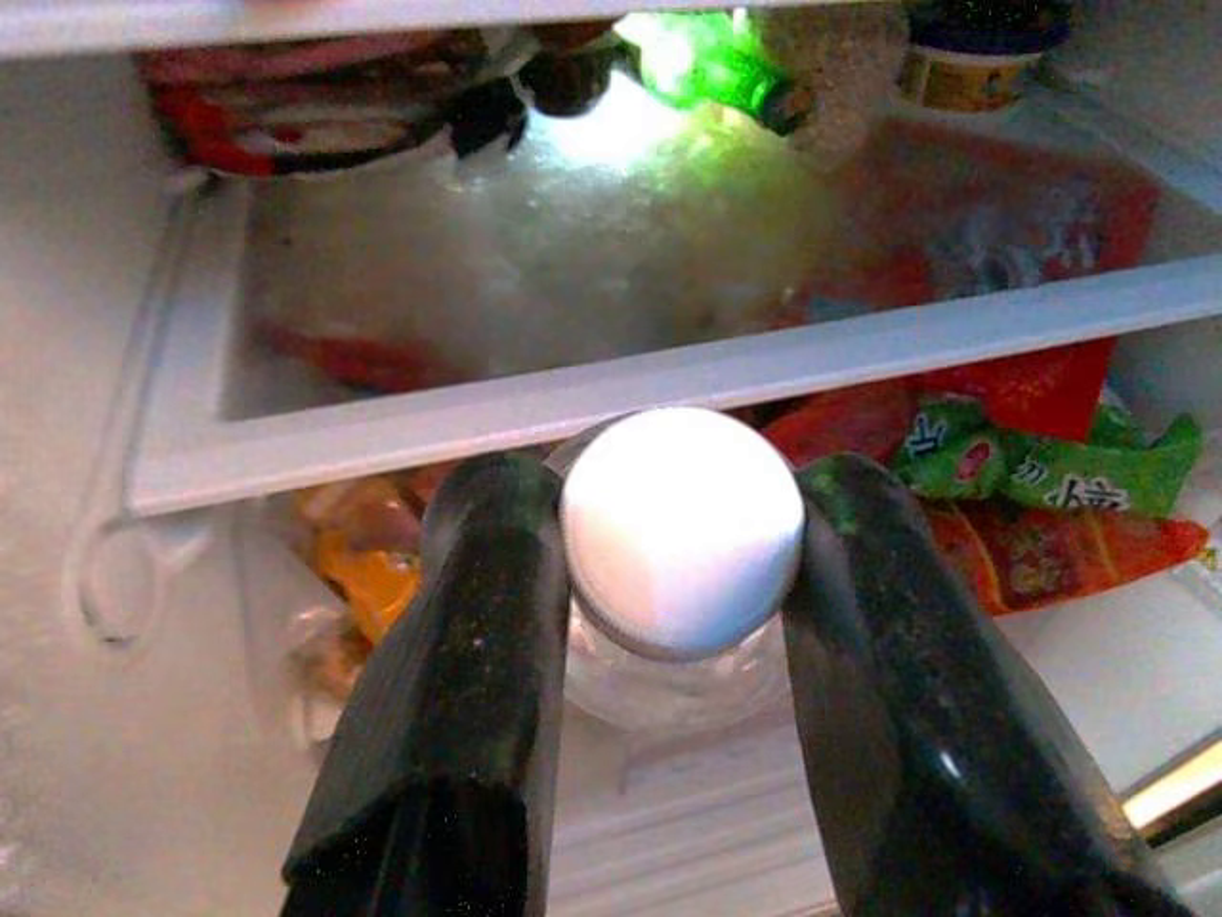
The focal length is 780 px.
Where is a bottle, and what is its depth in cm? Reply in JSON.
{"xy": [694, 58], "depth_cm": 48.8}
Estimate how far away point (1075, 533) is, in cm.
48.6
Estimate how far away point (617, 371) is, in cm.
32.9
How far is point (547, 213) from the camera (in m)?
0.472
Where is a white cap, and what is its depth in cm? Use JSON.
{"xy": [680, 505], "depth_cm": 8.9}
